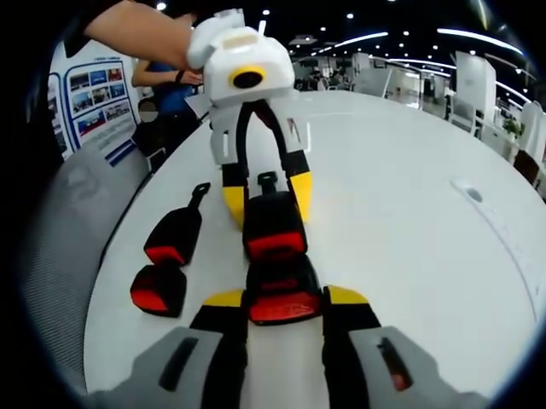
does the spot at pixel (238, 78) sit closer to the lens than the spot at pixel (182, 160) does
(yes/no)
yes
what is distance of the spot at pixel (333, 269) to the camera
Measure in millimetres. Number only.
138
how far away is the spot at pixel (133, 135) from the camera in this shot
Measure in millimetres. Number only.
1350
How far from the camera would you say the spot at pixel (395, 115) is in millimetres? Number only.
529
The spot at pixel (142, 291) and the spot at pixel (245, 188): which is further from the camera?
spot at pixel (245, 188)
Can you measure the spot at pixel (133, 135) to the spot at pixel (238, 78) in millimetres? Number only.
2115
Compute the norm of the vector from the spot at pixel (333, 269) to the spot at pixel (395, 115). Measure in millimetres. Number only.
701
